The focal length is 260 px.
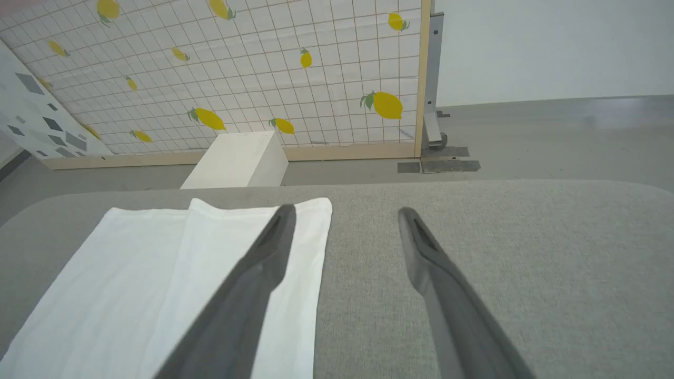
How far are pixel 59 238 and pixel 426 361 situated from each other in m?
0.515

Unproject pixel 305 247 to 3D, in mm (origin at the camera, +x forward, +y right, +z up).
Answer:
(278, -34, -64)

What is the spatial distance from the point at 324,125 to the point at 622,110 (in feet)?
3.254

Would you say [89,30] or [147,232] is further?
[89,30]

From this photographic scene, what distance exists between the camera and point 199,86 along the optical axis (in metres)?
0.790

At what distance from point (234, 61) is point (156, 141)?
0.553 m

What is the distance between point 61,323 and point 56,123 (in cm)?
122.3

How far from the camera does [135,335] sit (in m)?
0.238

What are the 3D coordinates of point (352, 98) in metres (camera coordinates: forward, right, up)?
(0.745, 0.045, 0.258)

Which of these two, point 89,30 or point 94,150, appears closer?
point 89,30

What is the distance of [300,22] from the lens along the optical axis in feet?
2.026

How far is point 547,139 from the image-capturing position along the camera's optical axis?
81.0cm

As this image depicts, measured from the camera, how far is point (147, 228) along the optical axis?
34.4 cm

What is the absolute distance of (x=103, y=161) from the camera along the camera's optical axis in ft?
3.859

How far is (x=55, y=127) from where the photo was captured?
3.394 feet

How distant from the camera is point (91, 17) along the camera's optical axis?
2.194 ft

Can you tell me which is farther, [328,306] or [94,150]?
[94,150]

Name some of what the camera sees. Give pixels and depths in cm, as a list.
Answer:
- rigid white box (237,160): 80.6 cm
- garment (158,274): 28.6 cm
